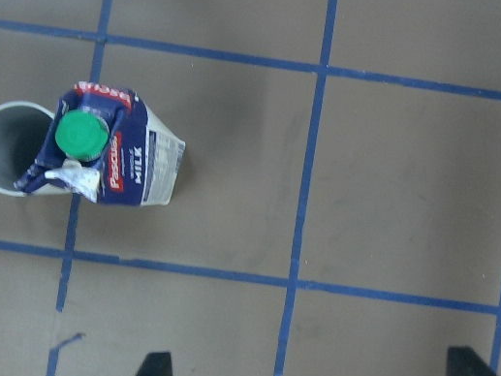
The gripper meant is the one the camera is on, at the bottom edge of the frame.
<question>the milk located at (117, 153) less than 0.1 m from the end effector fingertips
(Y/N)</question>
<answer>N</answer>
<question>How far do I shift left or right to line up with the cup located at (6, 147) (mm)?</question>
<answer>264 mm left</answer>
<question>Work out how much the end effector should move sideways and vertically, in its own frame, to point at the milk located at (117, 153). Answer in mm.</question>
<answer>123 mm left, 70 mm up</answer>
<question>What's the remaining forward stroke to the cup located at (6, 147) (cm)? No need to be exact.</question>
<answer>Approximately 27 cm</answer>
